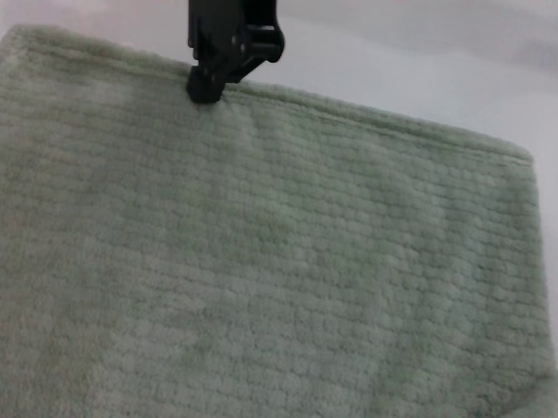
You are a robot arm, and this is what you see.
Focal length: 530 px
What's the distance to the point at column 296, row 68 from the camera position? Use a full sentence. The point at column 296, row 68 lies at roughly 390 millimetres from the camera.
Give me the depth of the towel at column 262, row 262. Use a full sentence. In camera coordinates, the towel at column 262, row 262 has a depth of 294 millimetres.
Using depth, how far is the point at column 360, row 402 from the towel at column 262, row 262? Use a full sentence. The actual distance between the point at column 360, row 402 and the towel at column 262, row 262 is close to 88 millimetres.
